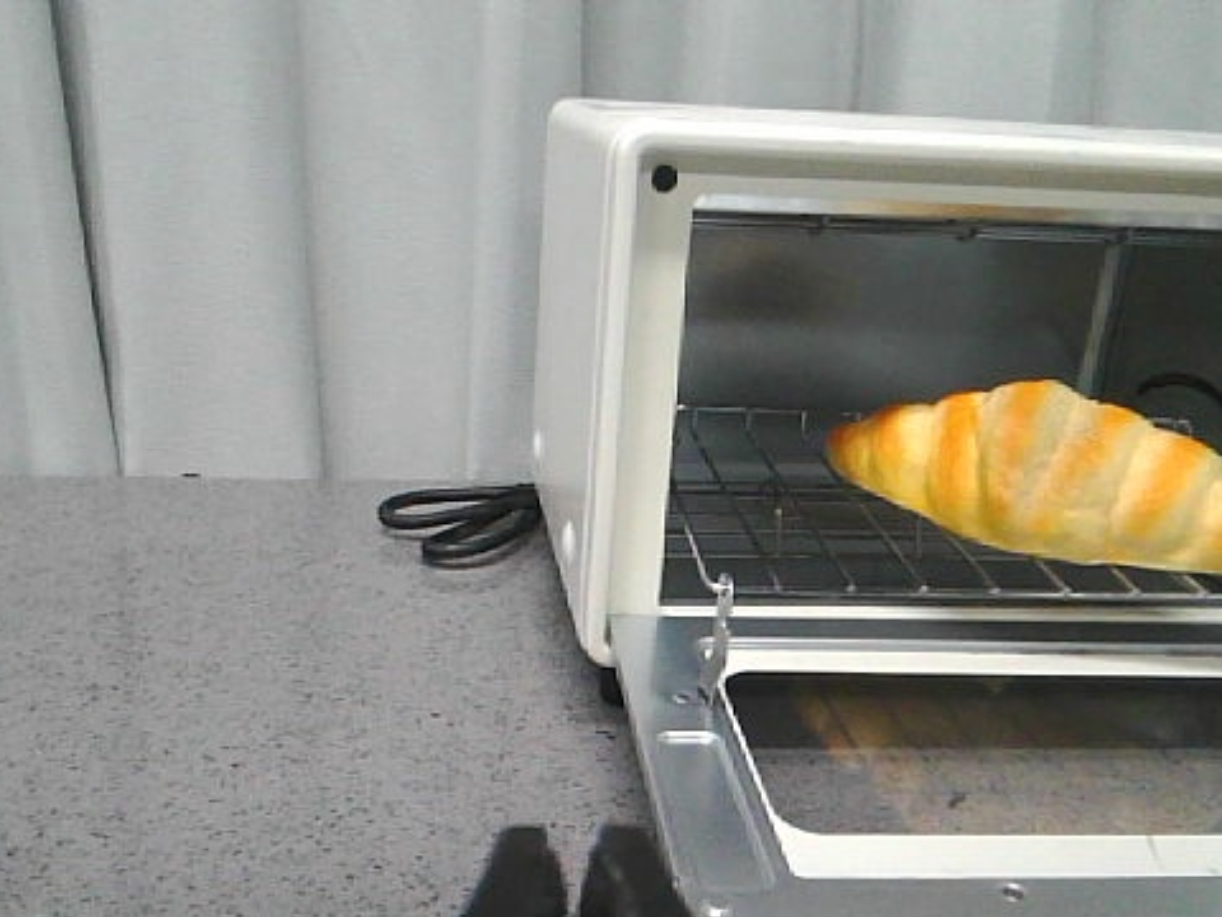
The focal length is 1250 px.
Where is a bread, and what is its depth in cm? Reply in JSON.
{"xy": [1037, 469], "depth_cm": 40.7}
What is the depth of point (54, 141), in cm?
60.1
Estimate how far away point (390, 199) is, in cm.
64.6
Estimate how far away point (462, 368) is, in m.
0.681
